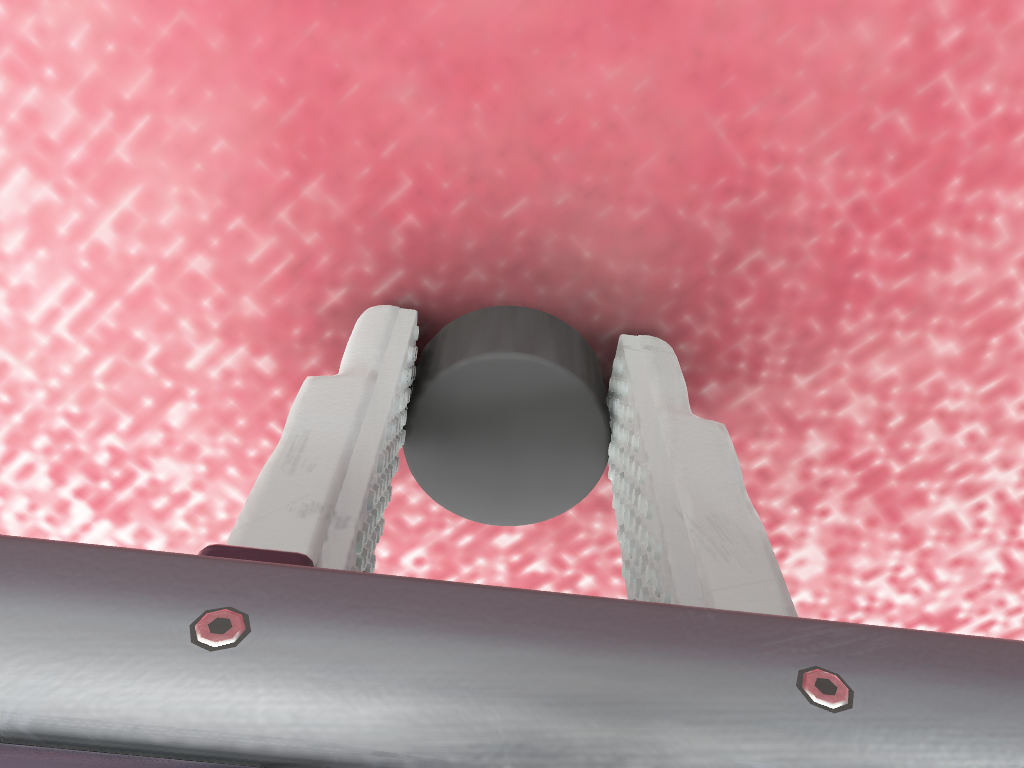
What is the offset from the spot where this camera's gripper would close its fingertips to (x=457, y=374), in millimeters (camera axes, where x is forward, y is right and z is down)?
(-17, -10, 2)

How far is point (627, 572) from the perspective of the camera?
126mm

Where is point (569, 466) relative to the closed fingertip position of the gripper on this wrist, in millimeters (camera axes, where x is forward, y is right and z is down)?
(-8, 10, 19)

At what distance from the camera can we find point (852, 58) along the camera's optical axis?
13.9cm

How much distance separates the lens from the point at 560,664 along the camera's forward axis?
0.230 feet

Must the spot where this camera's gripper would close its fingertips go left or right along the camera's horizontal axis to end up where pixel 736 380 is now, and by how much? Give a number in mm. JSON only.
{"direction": "right", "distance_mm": 45}

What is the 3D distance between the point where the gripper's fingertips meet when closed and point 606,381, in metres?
0.020

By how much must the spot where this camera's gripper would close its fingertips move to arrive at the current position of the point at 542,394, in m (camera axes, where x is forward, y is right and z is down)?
(-0.016, 0.005, 0.005)

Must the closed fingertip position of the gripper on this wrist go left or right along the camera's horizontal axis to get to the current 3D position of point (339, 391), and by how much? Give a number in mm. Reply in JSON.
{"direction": "left", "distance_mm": 26}

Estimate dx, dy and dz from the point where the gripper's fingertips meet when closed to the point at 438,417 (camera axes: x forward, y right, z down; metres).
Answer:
(-0.013, -0.013, 0.009)

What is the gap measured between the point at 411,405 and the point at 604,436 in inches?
1.38

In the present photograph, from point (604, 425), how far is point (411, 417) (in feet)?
0.113

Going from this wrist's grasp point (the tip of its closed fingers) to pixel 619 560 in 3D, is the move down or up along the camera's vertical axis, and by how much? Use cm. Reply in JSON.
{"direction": "down", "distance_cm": 4.3}

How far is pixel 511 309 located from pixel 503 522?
41mm

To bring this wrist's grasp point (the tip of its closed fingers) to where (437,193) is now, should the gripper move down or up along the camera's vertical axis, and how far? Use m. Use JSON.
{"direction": "up", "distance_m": 0.031}

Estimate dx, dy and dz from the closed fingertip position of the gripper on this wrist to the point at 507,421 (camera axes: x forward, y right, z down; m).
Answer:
(-0.013, -0.001, 0.010)

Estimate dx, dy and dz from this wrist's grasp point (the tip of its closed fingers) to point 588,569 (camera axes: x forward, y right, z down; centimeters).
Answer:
(3.0, 1.7, 4.6)

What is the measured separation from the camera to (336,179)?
5.95 inches

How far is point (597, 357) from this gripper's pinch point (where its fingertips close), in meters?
0.017

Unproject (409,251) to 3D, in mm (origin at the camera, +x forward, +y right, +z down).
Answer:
(157, -19, -25)
